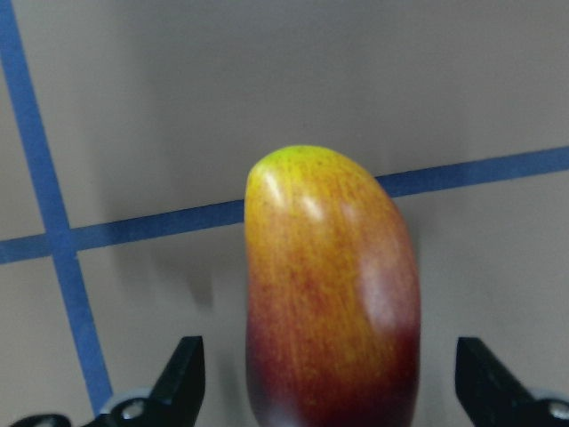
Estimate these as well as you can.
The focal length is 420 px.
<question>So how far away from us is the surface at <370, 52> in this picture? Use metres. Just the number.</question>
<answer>0.168</answer>
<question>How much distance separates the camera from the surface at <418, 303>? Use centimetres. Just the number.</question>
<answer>14.4</answer>
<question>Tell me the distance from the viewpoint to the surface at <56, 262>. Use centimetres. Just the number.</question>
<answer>18.1</answer>
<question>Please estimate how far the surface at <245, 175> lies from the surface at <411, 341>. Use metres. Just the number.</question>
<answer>0.091</answer>
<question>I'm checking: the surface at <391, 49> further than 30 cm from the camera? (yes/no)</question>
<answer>no</answer>
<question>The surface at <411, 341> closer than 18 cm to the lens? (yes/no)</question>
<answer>yes</answer>
